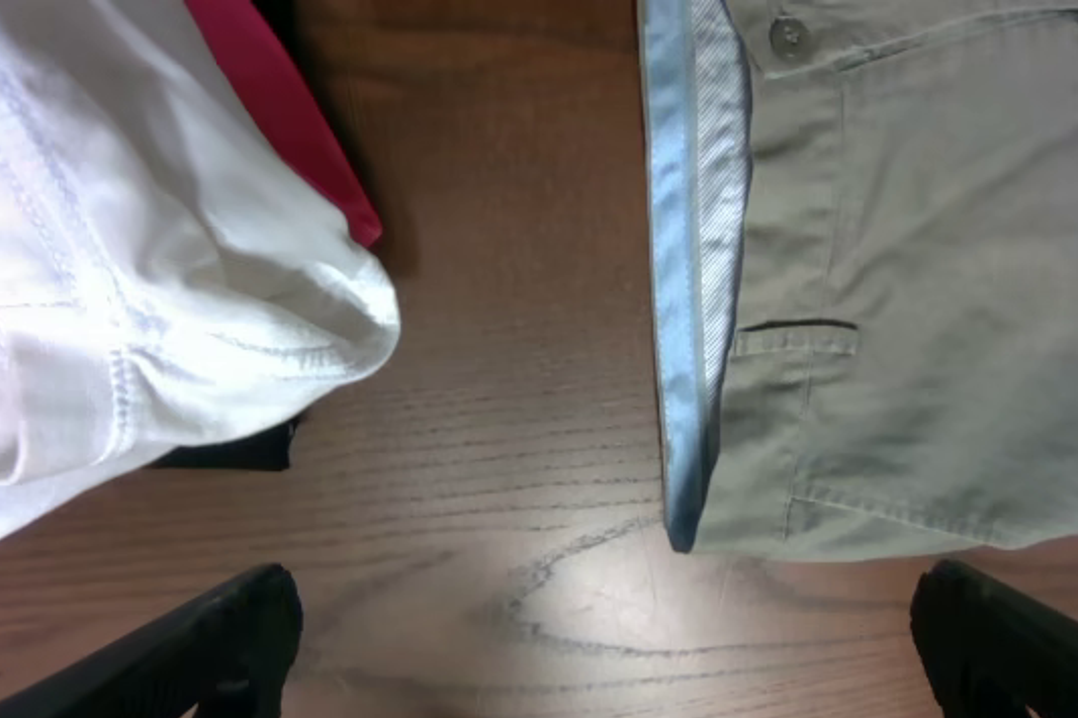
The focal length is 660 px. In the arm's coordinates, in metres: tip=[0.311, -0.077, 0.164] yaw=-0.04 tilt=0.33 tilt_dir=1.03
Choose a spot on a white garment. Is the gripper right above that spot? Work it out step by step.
White garment: pixel (174, 300)
Going straight down, the gripper lands at: (536, 373)
Offset right in the image ≈ -0.087 m
Offset up in the image ≈ 0.038 m
Image right, in the arm's axes = (cos(yaw), sin(yaw)) = (cos(-0.04), sin(-0.04)) = (0.999, -0.040)
Image up, in the arm's axes = (-sin(yaw), cos(yaw)) = (0.040, 0.999)
Move = offset right × image right + offset up × image up = -0.087 × (0.999, -0.040) + 0.038 × (0.040, 0.999) = (-0.085, 0.041) m
Target = tip + move = (0.311, -0.077) + (-0.085, 0.041) = (0.226, -0.036) m
Distance to move = √((-0.085)² + 0.041²) = 0.094 m
Lined up (within 0.02 m)? 0.094 ≥ 0.02, so no
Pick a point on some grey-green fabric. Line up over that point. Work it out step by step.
Grey-green fabric: pixel (990, 385)
Going straight down, the gripper lands at: (536, 373)
Offset right in the image ≈ 0.201 m
Offset up in the image ≈ -0.008 m
Image right, in the arm's axes = (cos(yaw), sin(yaw)) = (cos(-0.04), sin(-0.04)) = (0.999, -0.040)
Image up, in the arm's axes = (-sin(yaw), cos(yaw)) = (0.040, 0.999)
Move = offset right × image right + offset up × image up = 0.201 × (0.999, -0.040) + (-0.008) × (0.040, 0.999) = (0.200, -0.016) m
Target = tip + move = (0.311, -0.077) + (0.200, -0.016) = (0.511, -0.093) m
Distance to move = √(0.200² + (-0.016)²) = 0.201 m
Lined up already (within 0.02 m)? 0.201 ≥ 0.02, so no
